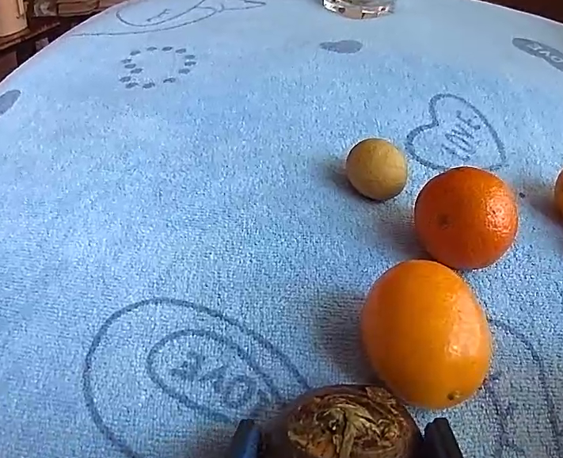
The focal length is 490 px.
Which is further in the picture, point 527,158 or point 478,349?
point 527,158

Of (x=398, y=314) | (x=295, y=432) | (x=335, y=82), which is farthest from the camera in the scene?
(x=335, y=82)

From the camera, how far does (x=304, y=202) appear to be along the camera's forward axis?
8.06 inches

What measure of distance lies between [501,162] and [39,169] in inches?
9.23

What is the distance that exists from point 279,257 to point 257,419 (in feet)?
0.218

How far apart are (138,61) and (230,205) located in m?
0.163

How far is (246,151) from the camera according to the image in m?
0.230

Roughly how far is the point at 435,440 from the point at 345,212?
4.56 inches

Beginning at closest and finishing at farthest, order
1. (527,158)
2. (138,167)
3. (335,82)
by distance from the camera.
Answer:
(138,167), (527,158), (335,82)

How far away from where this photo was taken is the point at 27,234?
181 mm

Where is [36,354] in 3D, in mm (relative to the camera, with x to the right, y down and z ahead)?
(-81, 37, 140)

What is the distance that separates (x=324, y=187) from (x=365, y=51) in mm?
169

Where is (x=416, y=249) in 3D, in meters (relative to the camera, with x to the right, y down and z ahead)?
(0.053, 0.008, 0.186)

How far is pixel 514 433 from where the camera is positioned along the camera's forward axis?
4.95 inches

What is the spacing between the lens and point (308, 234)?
0.190 metres

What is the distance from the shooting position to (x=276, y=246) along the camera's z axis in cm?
18.4

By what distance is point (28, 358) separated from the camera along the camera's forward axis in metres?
0.138

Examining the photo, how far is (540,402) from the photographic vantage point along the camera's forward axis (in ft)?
0.440

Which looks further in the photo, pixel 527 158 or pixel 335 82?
pixel 335 82

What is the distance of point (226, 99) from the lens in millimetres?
266

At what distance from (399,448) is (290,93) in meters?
0.218

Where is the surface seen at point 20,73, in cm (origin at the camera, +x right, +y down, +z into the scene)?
(-18.2, -11.3, 29.2)

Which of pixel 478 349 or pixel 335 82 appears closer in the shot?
pixel 478 349
